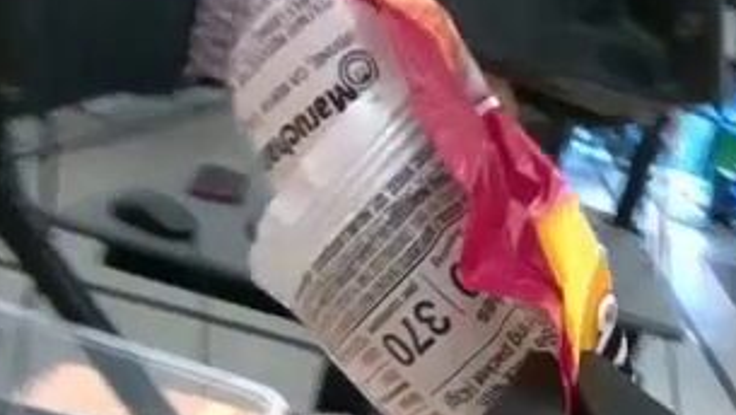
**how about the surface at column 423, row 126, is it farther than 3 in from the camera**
yes

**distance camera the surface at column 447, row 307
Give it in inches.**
4.8 in

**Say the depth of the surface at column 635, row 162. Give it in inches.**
50.6 in

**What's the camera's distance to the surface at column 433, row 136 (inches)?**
4.7 in

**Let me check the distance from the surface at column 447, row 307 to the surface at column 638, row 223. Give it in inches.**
50.8 in

